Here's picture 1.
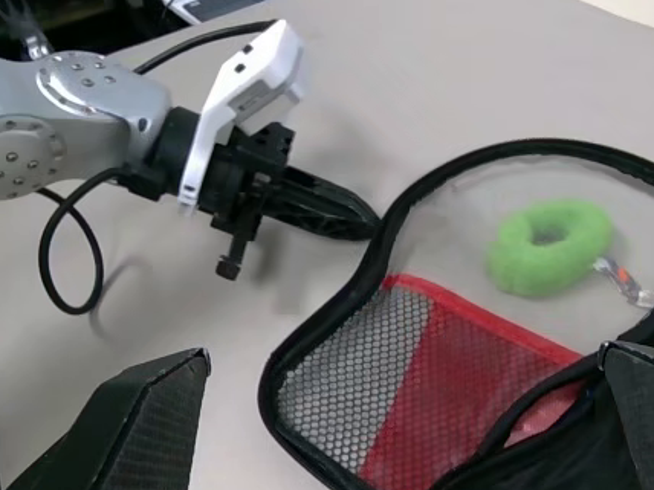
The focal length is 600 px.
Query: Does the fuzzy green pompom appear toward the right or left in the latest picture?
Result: right
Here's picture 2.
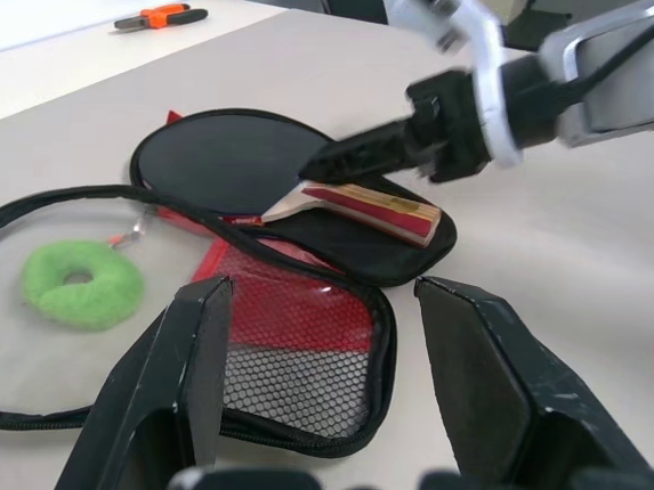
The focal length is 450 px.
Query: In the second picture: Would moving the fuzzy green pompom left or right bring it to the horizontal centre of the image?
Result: right
